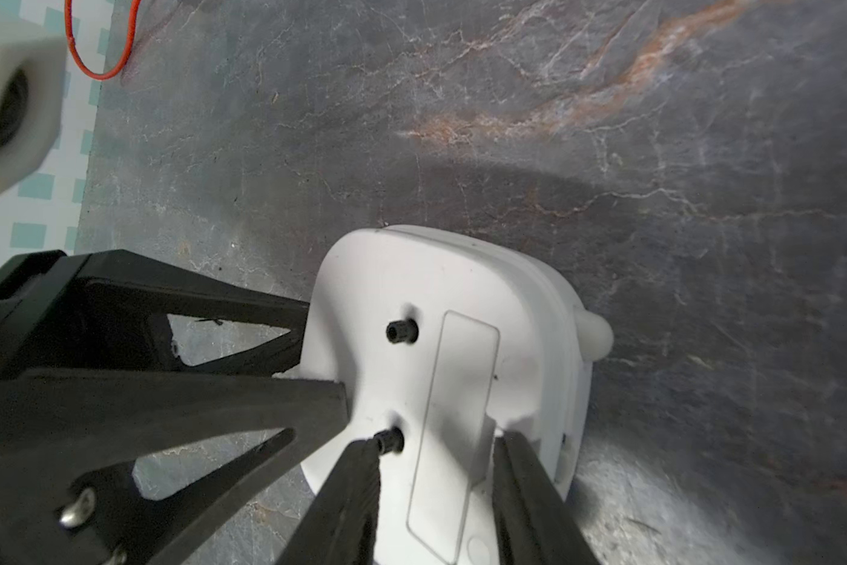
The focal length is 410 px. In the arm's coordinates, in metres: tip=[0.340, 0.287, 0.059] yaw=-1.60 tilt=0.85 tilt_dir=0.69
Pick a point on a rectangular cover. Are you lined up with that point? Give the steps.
Rectangular cover: at (461, 391)
Going straight down, the gripper lands at: (463, 456)
Offset right in the image ≈ 0.000 m
Offset up in the image ≈ 0.015 m
Image right, in the arm's axes = (cos(yaw), sin(yaw)) = (cos(-1.60), sin(-1.60)) = (-0.029, -1.000)
Image up, in the arm's axes = (-sin(yaw), cos(yaw)) = (1.000, -0.029)
Move = offset right × image right + offset up × image up = 0.000 × (-0.029, -1.000) + 0.015 × (1.000, -0.029) = (0.015, 0.000) m
New position = tip + move = (0.340, 0.287) + (0.015, 0.000) = (0.355, 0.287) m
Length of the move = √(0.015² + 0.000²) = 0.015 m
Lined up (within 0.02 m)? 0.015 < 0.02, so yes
